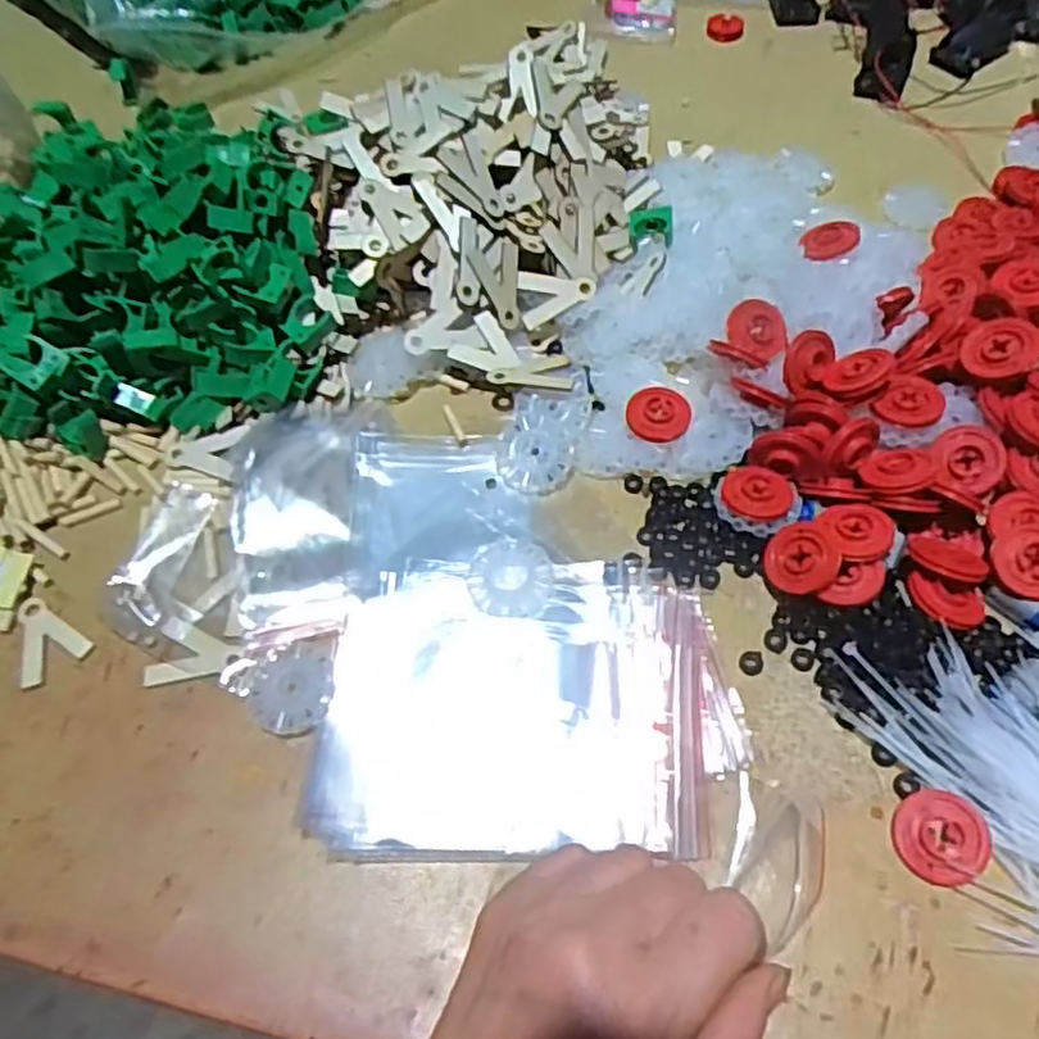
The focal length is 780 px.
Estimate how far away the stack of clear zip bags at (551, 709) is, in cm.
32.7
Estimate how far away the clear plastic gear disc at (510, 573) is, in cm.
35.8
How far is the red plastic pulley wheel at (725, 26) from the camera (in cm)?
61.3
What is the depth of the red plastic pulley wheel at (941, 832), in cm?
29.8
